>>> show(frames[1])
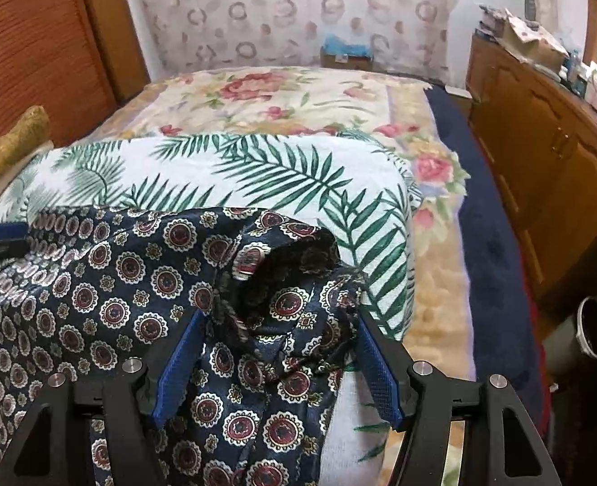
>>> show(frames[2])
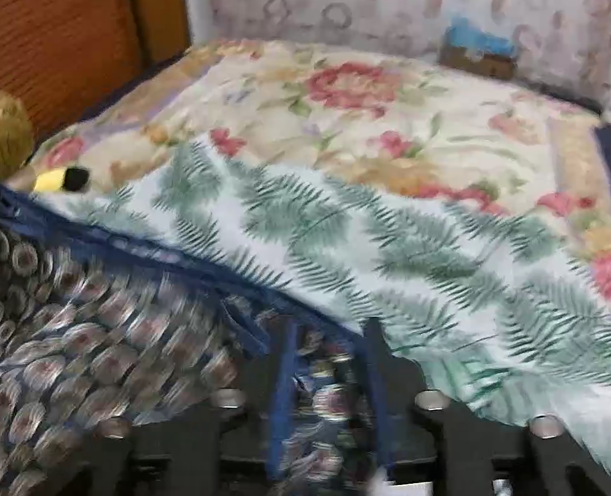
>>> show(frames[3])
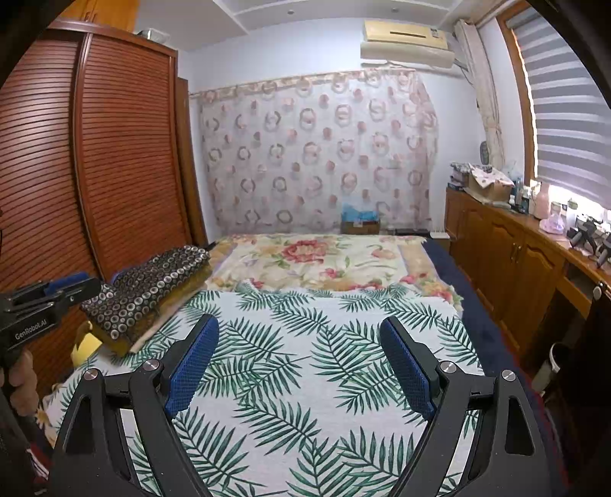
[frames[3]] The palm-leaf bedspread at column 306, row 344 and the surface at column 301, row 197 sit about 195.7 cm from each other.
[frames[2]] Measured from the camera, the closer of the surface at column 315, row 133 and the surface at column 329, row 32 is the surface at column 315, row 133.
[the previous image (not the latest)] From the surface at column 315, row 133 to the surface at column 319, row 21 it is 127.5 cm.
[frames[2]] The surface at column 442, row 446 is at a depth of 6.4 cm.
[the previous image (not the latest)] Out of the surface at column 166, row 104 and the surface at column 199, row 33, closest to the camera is the surface at column 166, row 104.
